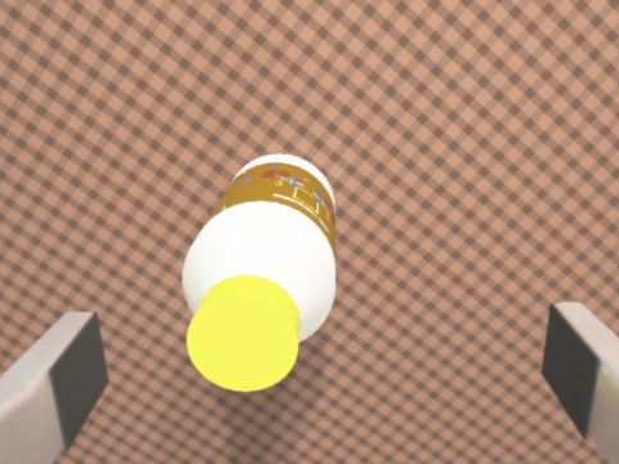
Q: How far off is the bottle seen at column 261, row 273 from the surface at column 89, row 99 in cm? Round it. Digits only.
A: 14
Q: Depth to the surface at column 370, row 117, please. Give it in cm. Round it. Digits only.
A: 25
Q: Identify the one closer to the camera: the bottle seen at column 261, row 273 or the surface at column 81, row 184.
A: bottle seen at column 261, row 273
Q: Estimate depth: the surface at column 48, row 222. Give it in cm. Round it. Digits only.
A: 27
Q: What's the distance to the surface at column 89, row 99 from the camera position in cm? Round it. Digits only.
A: 25
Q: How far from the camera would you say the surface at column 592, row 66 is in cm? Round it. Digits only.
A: 24
